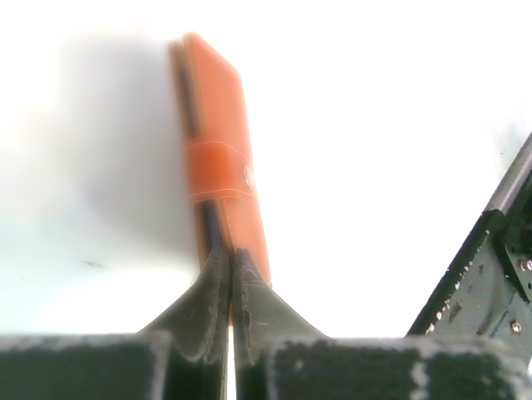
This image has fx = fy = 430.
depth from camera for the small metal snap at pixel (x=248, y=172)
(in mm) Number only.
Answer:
167
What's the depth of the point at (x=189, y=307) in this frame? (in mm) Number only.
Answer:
91
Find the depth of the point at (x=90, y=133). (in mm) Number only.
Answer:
181
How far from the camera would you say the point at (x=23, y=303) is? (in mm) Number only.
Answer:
158
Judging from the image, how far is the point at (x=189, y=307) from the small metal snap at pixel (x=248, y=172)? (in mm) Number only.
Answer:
84
